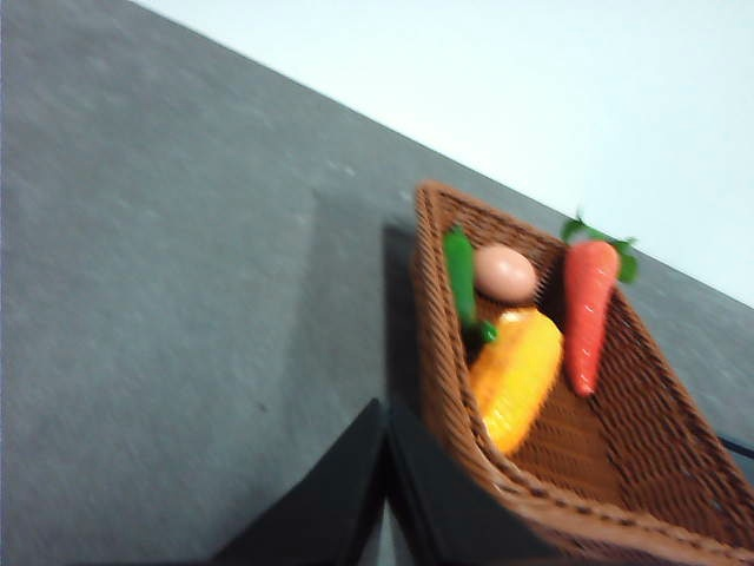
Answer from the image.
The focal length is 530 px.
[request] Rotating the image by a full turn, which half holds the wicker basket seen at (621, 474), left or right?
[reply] Right.
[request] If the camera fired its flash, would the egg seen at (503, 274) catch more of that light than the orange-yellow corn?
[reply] No.
